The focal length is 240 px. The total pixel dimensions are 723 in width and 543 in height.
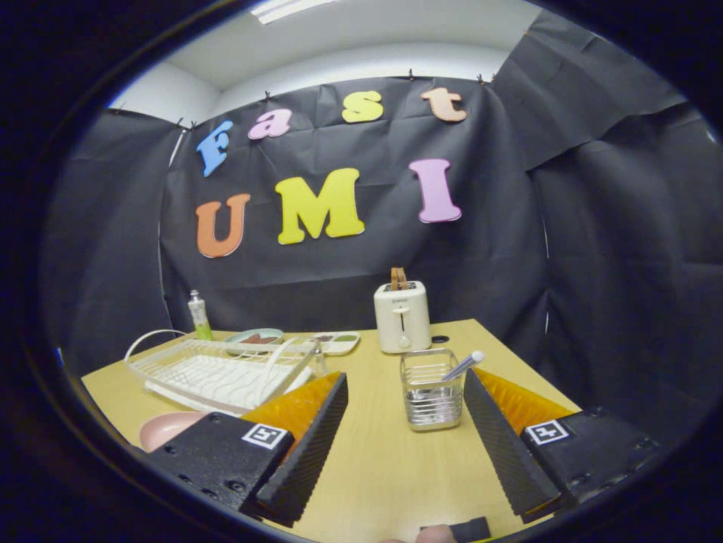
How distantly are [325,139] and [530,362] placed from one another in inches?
57.26

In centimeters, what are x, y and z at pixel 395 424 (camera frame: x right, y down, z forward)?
(3.4, 23.8, 26.5)

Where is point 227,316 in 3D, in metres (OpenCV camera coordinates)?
(-0.609, 0.217, 0.948)

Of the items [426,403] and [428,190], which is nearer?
[426,403]

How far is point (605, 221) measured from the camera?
423 mm

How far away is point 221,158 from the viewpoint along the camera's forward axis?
0.951 m

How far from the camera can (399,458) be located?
0.627 ft

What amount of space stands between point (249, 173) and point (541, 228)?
1289 millimetres

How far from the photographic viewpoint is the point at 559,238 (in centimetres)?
67.0

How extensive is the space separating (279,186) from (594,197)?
116.8cm

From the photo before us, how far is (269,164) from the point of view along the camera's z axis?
3.065ft

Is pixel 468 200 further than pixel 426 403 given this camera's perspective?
Yes

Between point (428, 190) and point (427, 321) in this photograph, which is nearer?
point (427, 321)

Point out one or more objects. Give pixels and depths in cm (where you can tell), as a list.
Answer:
- clear wire-lined basket (431, 391)
- white toaster (402, 316): 53.4 cm
- wooden table (384, 460)
- white dish rack (221, 371): 42.8 cm
- pink plate (169, 427)
- small green-capped bottle (199, 315): 67.3 cm

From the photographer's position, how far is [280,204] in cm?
92.5

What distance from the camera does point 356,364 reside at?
1.658 ft

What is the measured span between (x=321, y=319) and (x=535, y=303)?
0.865 metres

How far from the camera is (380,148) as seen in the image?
0.897 m
